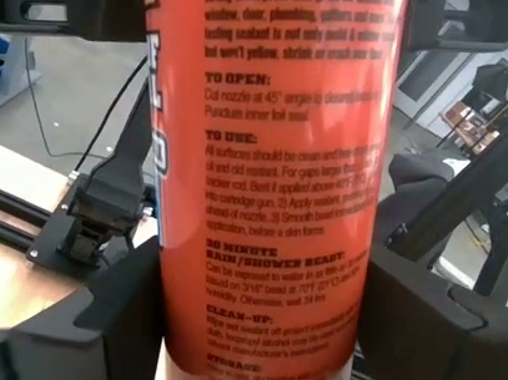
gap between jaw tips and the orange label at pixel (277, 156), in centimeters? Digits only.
4.9
